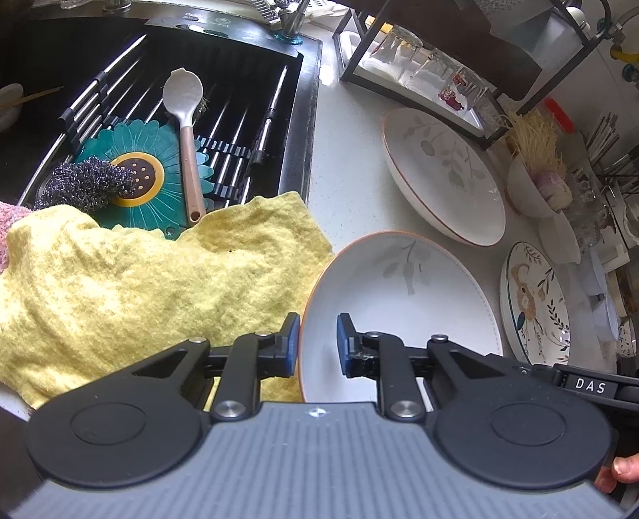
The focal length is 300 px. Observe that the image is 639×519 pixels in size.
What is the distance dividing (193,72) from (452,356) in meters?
0.442

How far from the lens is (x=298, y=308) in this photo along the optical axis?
0.643ft

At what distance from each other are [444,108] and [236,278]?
402 mm

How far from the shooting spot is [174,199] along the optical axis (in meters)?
0.274

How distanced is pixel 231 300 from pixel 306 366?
0.061m

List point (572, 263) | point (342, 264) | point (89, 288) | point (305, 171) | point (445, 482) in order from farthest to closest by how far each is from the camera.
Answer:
point (572, 263) > point (305, 171) > point (342, 264) > point (89, 288) > point (445, 482)

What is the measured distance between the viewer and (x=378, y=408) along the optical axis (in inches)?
2.45

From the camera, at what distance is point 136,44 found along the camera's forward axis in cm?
26.5

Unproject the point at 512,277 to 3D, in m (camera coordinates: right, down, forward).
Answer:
(0.238, 0.032, 0.313)

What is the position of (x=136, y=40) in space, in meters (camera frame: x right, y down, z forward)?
(-0.240, -0.277, 0.264)

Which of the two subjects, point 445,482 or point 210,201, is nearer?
point 445,482

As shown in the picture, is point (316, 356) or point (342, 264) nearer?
point (316, 356)

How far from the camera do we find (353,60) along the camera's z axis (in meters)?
0.322

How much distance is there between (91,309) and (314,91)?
12.32 inches

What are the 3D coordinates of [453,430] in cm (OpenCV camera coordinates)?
(2.8, 3.7, 4.9)

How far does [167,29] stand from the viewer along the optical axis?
282 mm

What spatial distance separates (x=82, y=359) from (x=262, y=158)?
21.4 cm

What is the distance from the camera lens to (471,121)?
17.63 inches

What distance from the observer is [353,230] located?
24.8 cm

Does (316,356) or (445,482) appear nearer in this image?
(445,482)

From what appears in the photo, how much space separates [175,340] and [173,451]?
120mm

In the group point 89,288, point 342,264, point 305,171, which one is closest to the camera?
point 89,288

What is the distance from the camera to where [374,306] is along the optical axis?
20.8 centimetres
